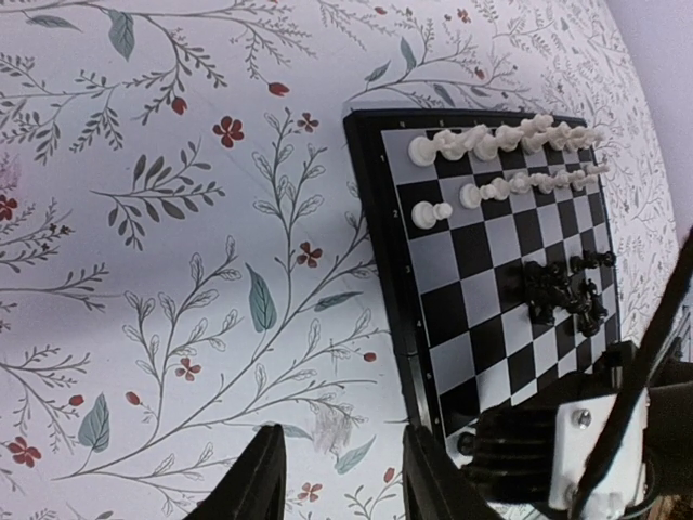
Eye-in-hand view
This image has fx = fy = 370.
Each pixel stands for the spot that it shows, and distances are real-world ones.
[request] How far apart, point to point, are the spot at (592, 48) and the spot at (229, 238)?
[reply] Around 54.2 centimeters, point to point.
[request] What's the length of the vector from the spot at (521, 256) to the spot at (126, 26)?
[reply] Straight line: 29.6 centimeters.
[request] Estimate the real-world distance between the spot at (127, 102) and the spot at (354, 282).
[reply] Roughly 15.9 centimeters.
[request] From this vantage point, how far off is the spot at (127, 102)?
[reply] The camera is 15.9 centimeters from the spot at (127, 102).
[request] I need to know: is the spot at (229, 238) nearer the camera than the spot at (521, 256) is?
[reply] yes
